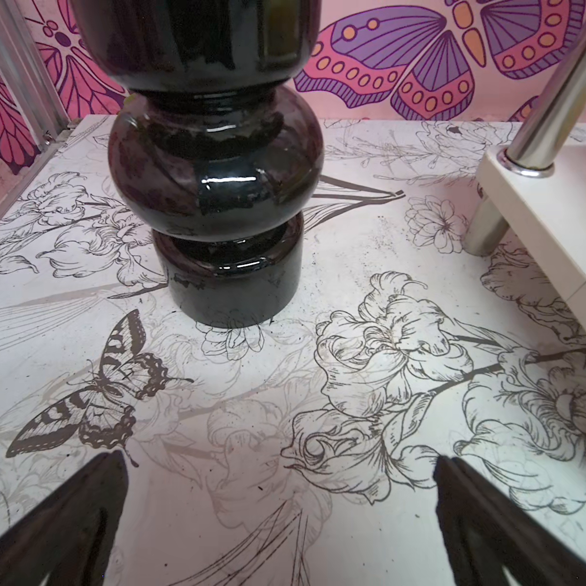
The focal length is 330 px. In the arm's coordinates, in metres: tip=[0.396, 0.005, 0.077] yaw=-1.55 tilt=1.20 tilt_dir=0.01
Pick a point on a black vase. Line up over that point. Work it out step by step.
Black vase: pixel (213, 177)
Spot straight below the gripper: (281, 518)
Gap right in the image ≈ -0.027 m
Gap up in the image ≈ 0.094 m
Image right, in the arm's axes = (cos(yaw), sin(yaw)) = (cos(-1.55), sin(-1.55)) = (0.021, -1.000)
Image up, in the arm's axes = (-sin(yaw), cos(yaw)) = (1.000, 0.021)
Move = gap right × image right + gap up × image up = -0.027 × (0.021, -1.000) + 0.094 × (1.000, 0.021) = (0.093, 0.029) m
Target = tip + move = (0.396, 0.005) + (0.093, 0.029) = (0.489, 0.034) m
Distance to move = √(0.093² + 0.029²) = 0.097 m
Lined up before the move (within 0.02 m)? 0.097 ≥ 0.02, so no
